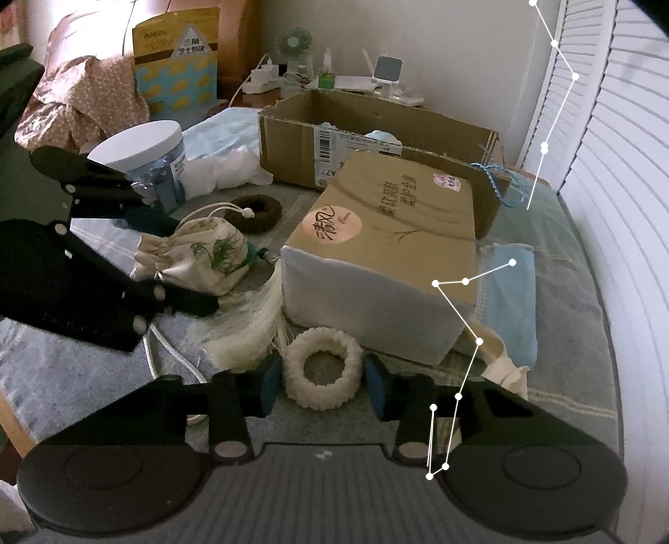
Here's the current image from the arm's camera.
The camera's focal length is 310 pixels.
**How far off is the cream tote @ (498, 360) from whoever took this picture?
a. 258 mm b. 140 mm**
b

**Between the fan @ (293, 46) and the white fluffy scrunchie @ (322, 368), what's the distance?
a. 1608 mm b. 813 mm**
b

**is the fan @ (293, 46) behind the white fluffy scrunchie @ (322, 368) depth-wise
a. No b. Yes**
b

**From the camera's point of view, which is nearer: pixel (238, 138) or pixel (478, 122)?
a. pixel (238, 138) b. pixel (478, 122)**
a

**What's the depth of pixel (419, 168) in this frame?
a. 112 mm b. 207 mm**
b

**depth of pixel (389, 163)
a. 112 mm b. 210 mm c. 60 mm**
b

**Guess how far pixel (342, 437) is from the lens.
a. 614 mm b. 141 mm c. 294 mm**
b

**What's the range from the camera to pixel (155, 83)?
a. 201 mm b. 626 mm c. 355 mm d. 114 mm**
b

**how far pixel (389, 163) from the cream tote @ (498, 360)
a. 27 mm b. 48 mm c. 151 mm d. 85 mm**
c

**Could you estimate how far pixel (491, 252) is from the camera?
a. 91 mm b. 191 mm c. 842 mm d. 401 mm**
b

